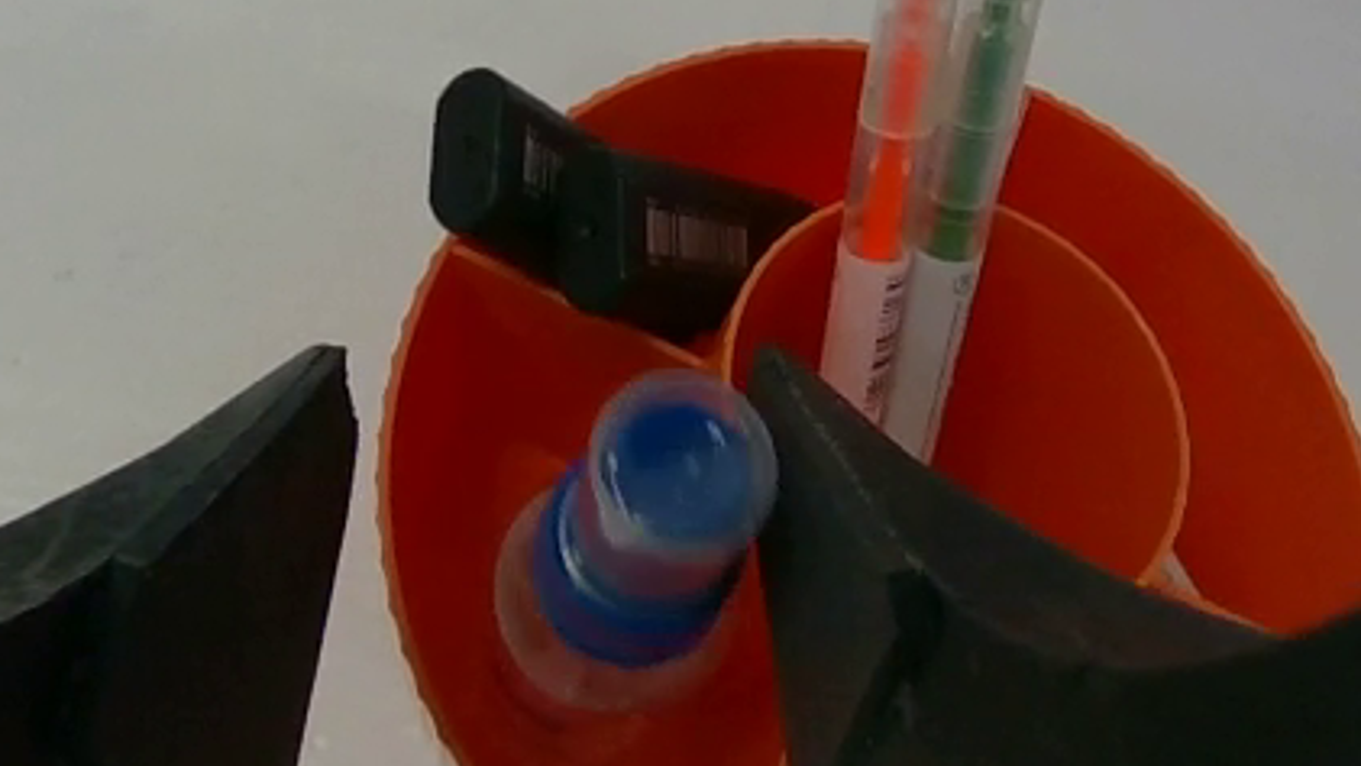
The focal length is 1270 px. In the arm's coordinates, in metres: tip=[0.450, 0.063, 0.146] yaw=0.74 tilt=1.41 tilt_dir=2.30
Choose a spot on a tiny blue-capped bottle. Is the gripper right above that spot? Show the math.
Tiny blue-capped bottle: at (619, 563)
Where the gripper would land: (511, 632)
Offset right in the image ~ 0.006 m
Offset up in the image ~ -0.027 m, ignoring height (the point only appears above the landing spot because of the viewpoint)
Image right, in the arm's axes = (cos(yaw), sin(yaw)) = (cos(0.74), sin(0.74)) = (0.738, 0.674)
Image up, in the arm's axes = (-sin(yaw), cos(yaw)) = (-0.674, 0.738)
Move = offset right * image right + offset up * image up = 0.006 * (0.738, 0.674) + (-0.027) * (-0.674, 0.738) = (0.023, -0.016) m
Goal = tip + move = (0.450, 0.063) + (0.023, -0.016) = (0.473, 0.047) m
Distance to move = sqrt(0.023**2 + (-0.016)**2) = 0.028 m
Lined up (within 0.02 m)? 0.028 >= 0.02, so no
